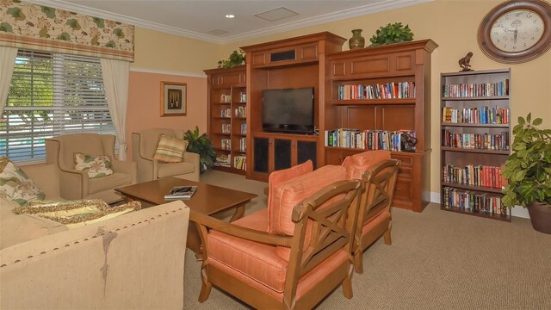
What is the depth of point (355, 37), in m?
4.86
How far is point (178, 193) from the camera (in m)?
3.22
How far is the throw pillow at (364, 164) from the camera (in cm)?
255.1
